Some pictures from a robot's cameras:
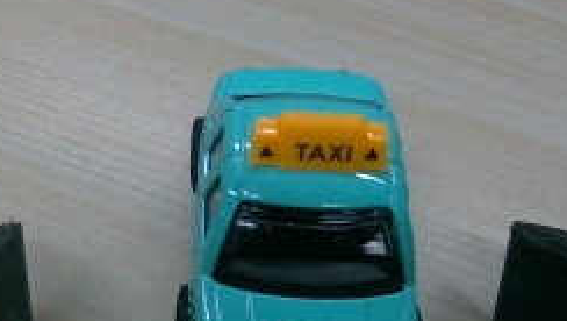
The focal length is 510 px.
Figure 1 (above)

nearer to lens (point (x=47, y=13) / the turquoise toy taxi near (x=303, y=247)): the turquoise toy taxi near (x=303, y=247)
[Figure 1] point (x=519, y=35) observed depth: 14.8 cm
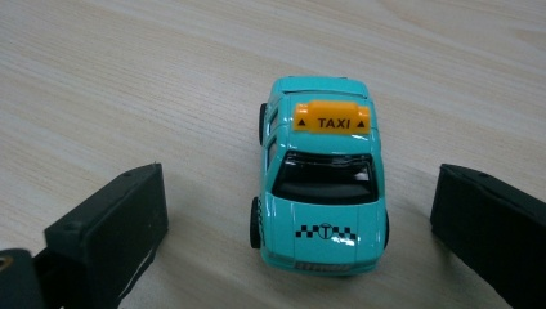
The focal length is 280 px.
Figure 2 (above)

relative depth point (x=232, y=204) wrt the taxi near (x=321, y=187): 2.5 cm
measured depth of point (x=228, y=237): 9.6 cm
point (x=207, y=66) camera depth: 13.3 cm
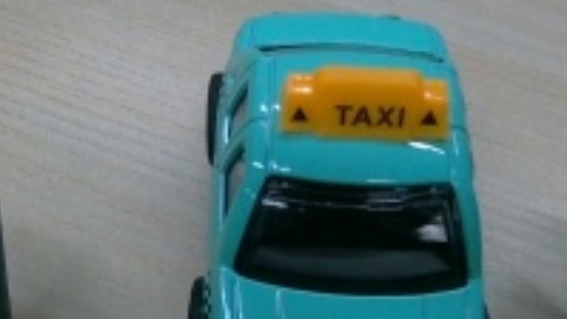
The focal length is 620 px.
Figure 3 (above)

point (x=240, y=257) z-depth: 7.7 cm
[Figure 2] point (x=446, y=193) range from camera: 7.8 cm
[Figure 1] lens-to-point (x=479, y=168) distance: 12.3 cm
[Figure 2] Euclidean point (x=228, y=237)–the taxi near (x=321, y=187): 4.0 cm
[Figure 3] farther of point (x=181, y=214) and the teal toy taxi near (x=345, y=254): point (x=181, y=214)
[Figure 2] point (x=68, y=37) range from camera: 14.3 cm
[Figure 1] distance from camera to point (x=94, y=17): 13.8 cm
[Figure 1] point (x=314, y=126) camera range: 7.5 cm
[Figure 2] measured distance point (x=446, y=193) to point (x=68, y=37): 18.1 cm
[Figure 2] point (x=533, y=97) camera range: 12.3 cm
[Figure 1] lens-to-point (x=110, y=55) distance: 13.1 cm
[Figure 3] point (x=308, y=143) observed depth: 7.6 cm
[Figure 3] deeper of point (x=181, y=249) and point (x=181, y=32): point (x=181, y=32)
